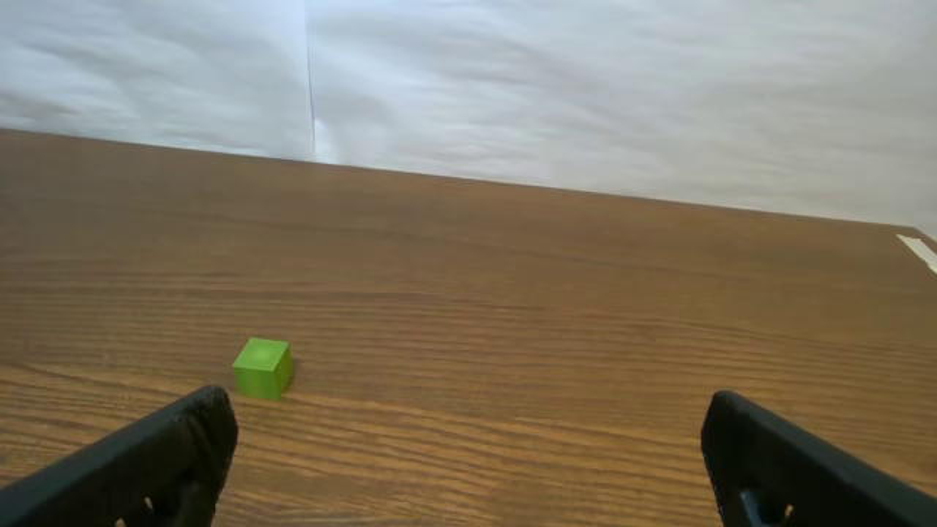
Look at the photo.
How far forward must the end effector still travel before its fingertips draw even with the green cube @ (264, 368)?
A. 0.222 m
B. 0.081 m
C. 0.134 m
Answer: C
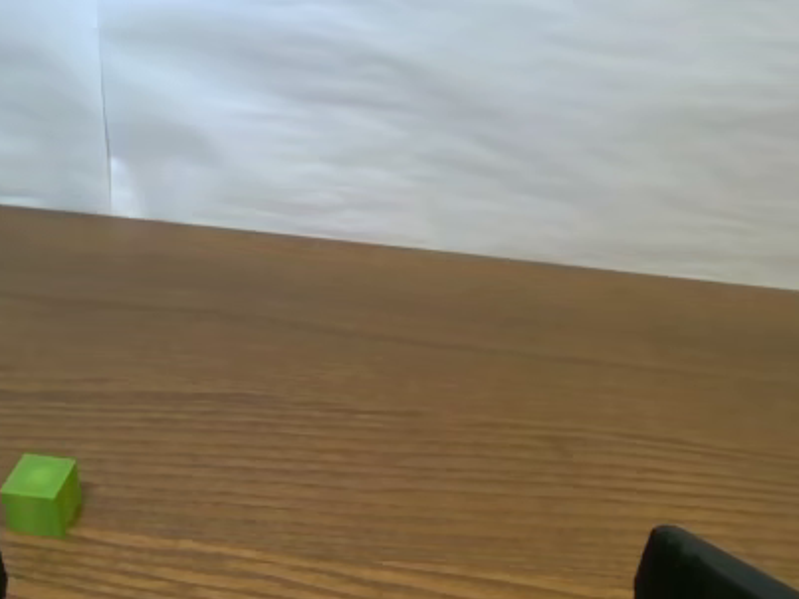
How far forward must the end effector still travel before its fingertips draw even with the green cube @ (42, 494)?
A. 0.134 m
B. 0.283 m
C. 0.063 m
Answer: A
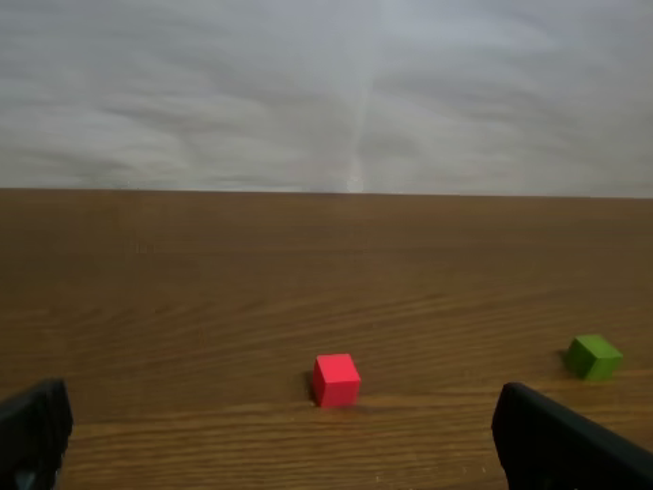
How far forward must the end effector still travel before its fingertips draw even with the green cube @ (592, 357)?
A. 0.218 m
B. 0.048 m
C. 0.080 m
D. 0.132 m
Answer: A
